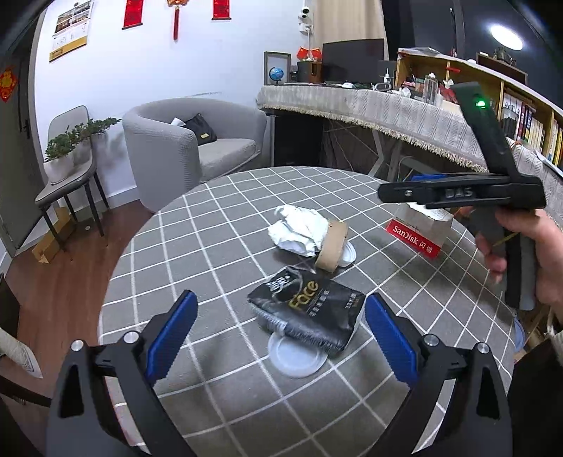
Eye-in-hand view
The surface at <370, 318> is how far from the camera? No need to be exact. roughly 11 centimetres
which one closer to camera, the surface at <344, 194> or the surface at <357, 137>? the surface at <344, 194>
What depth would a depth sensor at the camera report for the surface at <377, 230>? No need to be exact. roughly 25 centimetres
How far into the scene is the surface at <266, 139>, counting from the camera? No need to be exact. roughly 151 centimetres
Estimate the distance between the camera and the surface at <227, 71>. No need to be exact. roughly 119 centimetres
